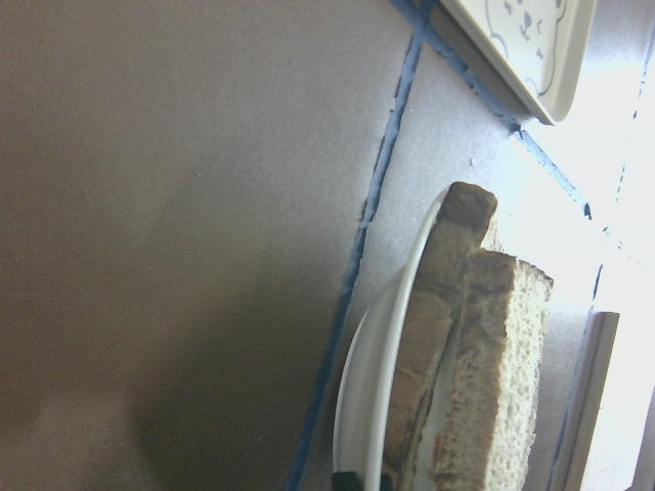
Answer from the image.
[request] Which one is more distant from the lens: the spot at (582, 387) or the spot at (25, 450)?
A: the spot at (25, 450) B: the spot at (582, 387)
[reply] B
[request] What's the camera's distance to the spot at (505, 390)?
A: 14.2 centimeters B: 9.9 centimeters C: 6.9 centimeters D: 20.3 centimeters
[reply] A
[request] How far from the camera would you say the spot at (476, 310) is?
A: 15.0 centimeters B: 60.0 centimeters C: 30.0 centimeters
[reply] A
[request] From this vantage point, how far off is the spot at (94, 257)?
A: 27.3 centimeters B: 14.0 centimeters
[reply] B
